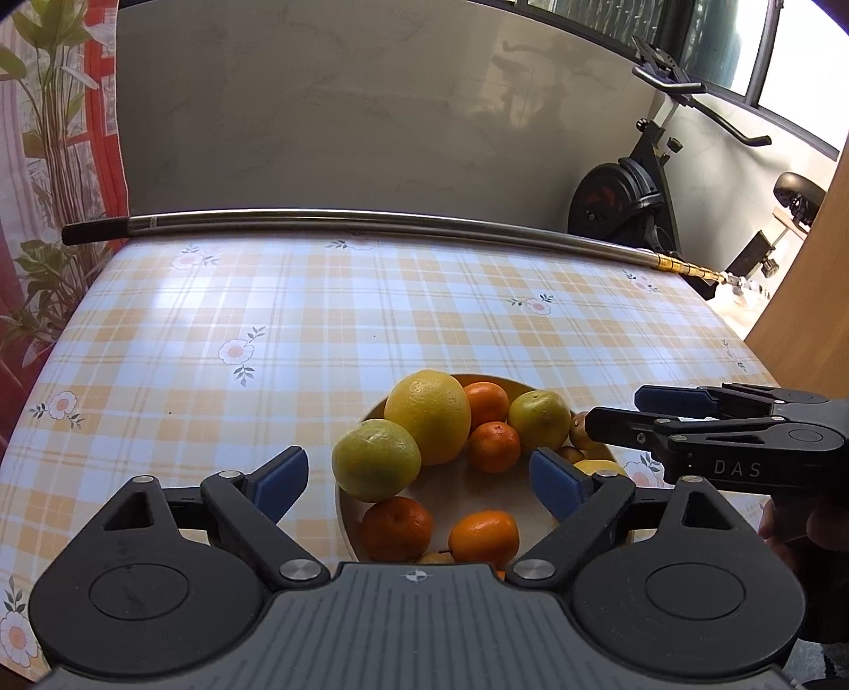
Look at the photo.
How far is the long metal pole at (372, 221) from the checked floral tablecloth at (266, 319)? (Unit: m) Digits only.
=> 0.22
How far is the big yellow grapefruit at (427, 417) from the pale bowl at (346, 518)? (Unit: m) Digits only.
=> 0.07
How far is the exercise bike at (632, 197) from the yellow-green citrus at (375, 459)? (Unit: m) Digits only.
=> 1.35
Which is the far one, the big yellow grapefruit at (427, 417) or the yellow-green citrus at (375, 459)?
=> big yellow grapefruit
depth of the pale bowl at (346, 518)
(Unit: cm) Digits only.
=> 20
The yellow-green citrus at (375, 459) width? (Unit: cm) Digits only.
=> 5
